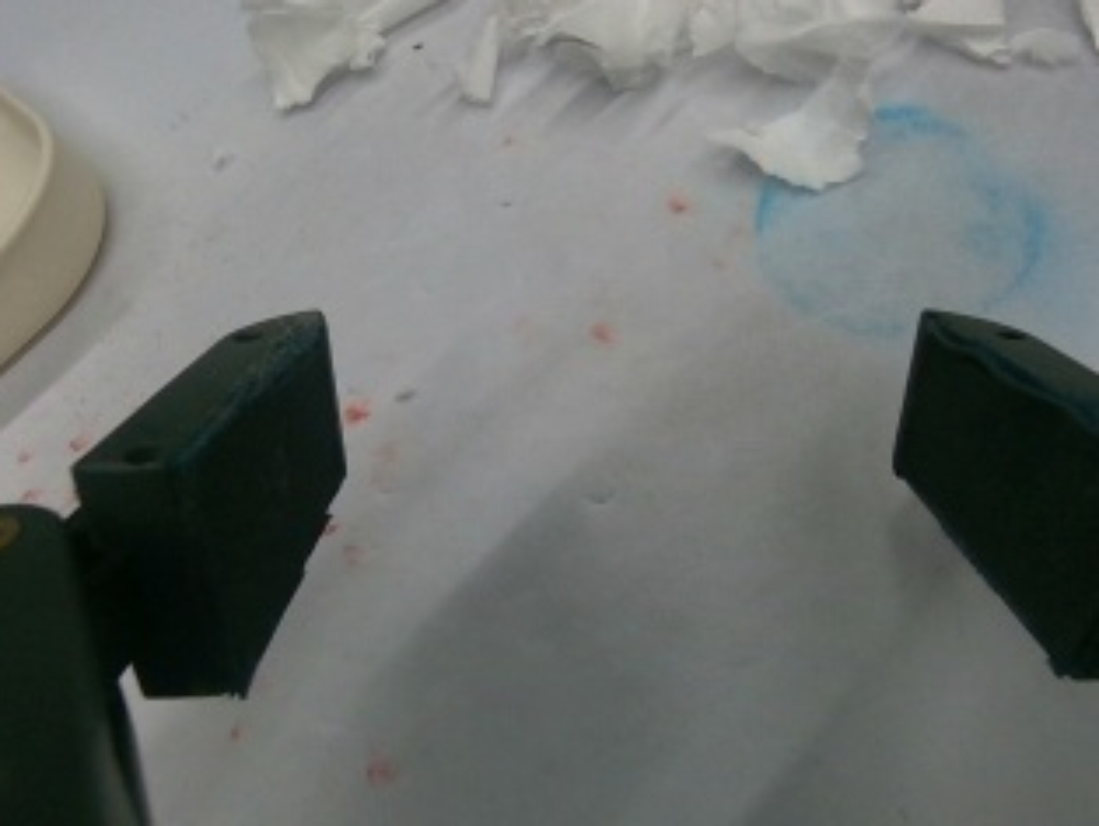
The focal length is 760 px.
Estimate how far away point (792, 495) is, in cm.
11.0
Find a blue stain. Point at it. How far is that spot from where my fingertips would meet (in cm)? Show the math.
Where the fingertips would meet: at (615, 373), depth ≈ 10.8 cm
Blue stain: at (929, 236), depth ≈ 12.4 cm
Forward = object depth - fingertip depth = 12.4 - 10.8 = 1.6 cm
Right of the fingertips ≈ 5.2 cm
Down from the fingertips ≈ -2.3 cm
Straight-line distance = sqrt(forward^2 + right^2 + down^2) = sqrt(1.6^2 + 5.2^2 + (-2.3)^2) = 5.9 cm
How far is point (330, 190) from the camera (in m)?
0.163
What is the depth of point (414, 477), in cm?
12.6
